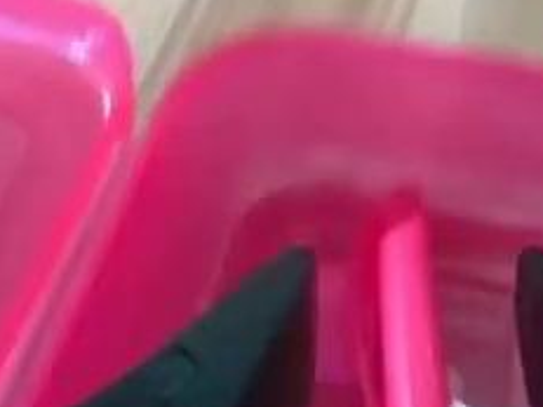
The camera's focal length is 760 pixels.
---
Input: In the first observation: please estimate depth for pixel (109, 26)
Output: 20.9 centimeters
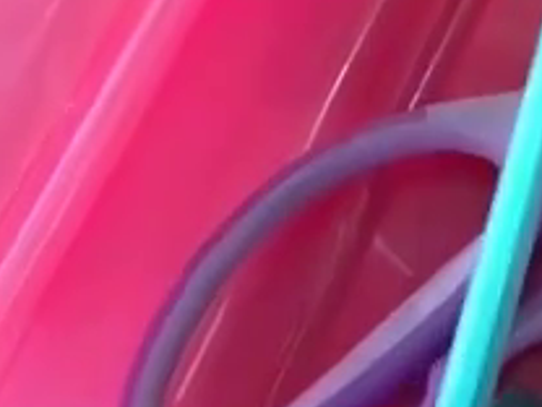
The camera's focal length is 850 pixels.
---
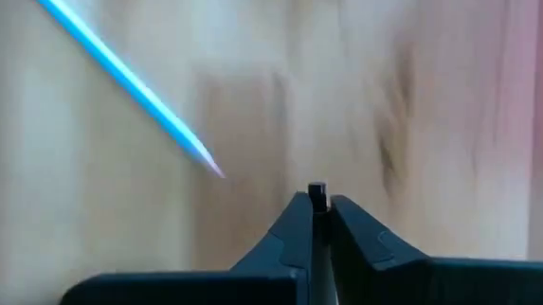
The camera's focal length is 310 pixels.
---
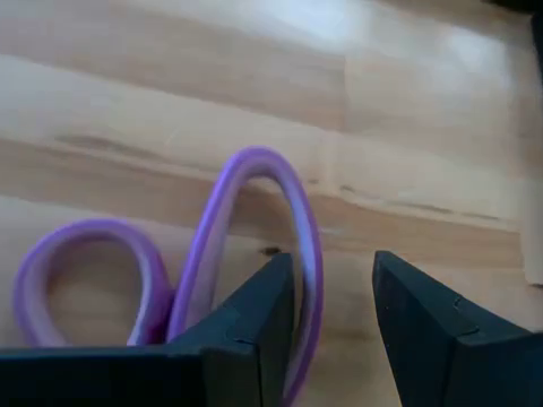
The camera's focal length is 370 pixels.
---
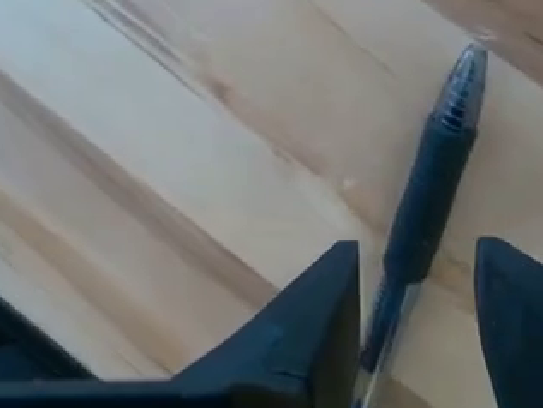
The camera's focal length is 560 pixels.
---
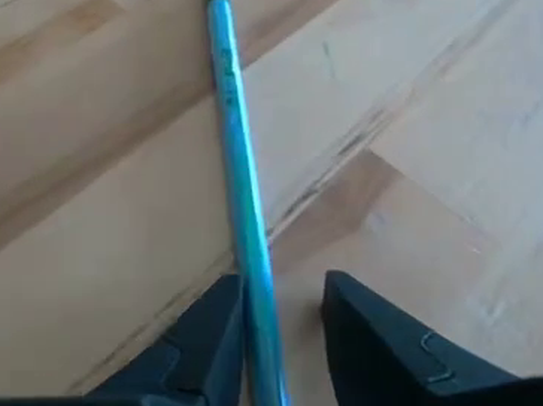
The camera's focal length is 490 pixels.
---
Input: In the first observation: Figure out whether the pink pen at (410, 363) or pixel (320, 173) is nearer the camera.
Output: the pink pen at (410, 363)
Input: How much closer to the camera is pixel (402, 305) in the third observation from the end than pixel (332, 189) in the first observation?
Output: 8.1 centimeters
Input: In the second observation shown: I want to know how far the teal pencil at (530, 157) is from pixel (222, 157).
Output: 5.7 centimeters
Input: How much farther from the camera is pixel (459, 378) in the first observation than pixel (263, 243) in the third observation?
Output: 7.4 centimeters
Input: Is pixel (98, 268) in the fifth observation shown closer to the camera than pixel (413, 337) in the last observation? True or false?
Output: false
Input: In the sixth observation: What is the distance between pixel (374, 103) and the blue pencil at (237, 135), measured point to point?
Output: 4.6 centimeters
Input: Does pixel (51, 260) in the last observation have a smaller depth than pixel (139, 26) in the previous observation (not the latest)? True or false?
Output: true
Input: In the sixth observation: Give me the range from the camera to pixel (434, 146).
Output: 14.5 centimeters
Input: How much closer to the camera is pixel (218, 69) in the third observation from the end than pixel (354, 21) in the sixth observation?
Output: 3.9 centimeters
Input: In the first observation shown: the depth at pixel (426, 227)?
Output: 15.2 centimeters
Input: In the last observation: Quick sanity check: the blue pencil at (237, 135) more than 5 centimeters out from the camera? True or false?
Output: true
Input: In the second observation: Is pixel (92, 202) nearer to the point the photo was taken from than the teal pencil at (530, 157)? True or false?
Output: false
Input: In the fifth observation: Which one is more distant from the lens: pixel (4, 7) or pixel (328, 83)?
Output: pixel (4, 7)
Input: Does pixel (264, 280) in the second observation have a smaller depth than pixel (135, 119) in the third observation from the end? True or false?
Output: false
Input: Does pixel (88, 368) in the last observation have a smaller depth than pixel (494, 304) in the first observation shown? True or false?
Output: true
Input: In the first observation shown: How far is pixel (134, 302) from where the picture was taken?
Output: 15.2 centimeters
